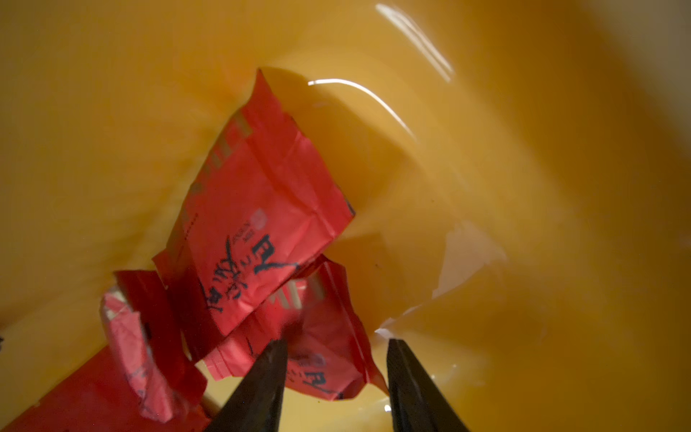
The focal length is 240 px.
<question>Where would the chip bag at pixel (166,381) land, bottom or top, once the image is given a quarter-turn clockwise?</question>
<answer>Top.</answer>
<question>The chip bag at pixel (166,381) would end up on which side, left or right, if the picture were turned through 360°?</question>
<answer>Left.</answer>
